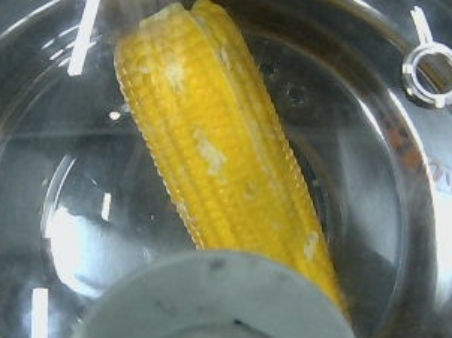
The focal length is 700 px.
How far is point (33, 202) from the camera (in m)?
0.295
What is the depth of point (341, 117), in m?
0.290
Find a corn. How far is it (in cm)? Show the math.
Position in the image: (192, 84)
Opposite edges: (171, 196), (288, 142)
Size in the image = √((288 - 171)² + (196 - 142)²) = 129 px
Real size ≈ 4.8 cm
Depth = focal length × real size / size in the image = 700 × 4.8 / 129 = 26.0 cm
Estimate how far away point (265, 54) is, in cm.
28.1
